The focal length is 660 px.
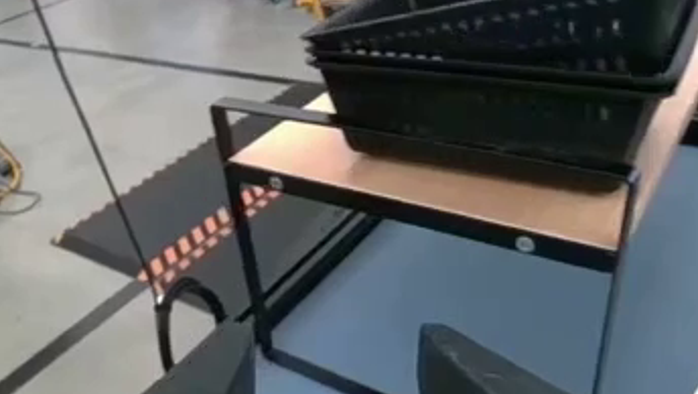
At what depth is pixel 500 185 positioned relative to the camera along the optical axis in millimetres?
300

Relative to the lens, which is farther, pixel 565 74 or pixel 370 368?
pixel 370 368

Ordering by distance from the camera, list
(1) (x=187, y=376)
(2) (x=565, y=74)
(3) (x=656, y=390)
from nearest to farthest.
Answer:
(1) (x=187, y=376), (2) (x=565, y=74), (3) (x=656, y=390)

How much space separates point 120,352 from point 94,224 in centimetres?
74.6

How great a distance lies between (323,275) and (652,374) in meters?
0.23

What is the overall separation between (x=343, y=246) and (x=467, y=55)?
0.908 feet

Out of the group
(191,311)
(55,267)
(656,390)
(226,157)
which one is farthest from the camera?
(55,267)

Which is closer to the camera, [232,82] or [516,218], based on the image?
[516,218]

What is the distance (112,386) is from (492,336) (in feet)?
4.56

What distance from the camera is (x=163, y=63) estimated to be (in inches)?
148.99

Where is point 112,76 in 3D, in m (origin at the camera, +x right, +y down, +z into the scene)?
(-1.356, -0.691, 3.688)

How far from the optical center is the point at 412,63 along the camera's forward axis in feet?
0.91

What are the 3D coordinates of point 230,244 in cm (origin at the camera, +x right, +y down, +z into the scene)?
(-38.8, 15.5, 209.5)

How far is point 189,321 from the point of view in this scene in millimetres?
1680

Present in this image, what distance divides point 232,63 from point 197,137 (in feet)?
3.02

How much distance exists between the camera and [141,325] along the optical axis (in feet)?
5.85

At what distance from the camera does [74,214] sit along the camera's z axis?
7.811ft

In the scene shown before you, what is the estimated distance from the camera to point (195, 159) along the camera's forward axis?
8.732 feet

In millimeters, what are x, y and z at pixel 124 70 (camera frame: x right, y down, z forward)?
(-1299, -731, 3731)

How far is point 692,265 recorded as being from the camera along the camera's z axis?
489 mm

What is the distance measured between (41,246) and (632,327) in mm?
2166

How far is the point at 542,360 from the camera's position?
41.9 cm

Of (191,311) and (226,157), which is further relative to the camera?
(191,311)
